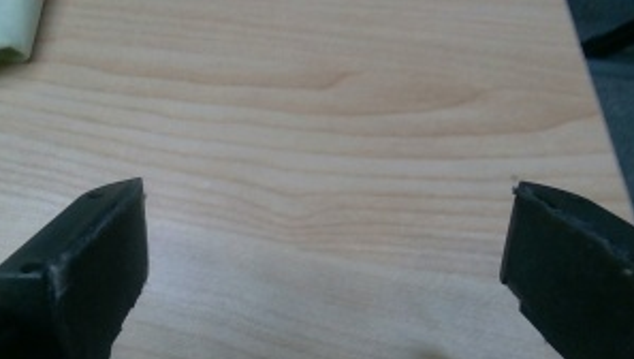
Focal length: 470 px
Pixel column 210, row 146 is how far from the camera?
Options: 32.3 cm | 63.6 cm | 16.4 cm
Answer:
16.4 cm
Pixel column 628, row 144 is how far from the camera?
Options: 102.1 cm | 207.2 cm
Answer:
102.1 cm
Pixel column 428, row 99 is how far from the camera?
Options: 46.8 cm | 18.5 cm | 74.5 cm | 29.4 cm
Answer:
18.5 cm
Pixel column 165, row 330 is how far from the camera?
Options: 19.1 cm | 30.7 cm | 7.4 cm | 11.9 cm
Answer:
11.9 cm
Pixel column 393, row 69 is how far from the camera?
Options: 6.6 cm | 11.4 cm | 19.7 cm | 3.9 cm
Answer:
19.7 cm
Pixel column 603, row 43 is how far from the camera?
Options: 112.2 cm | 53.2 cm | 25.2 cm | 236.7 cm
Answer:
112.2 cm
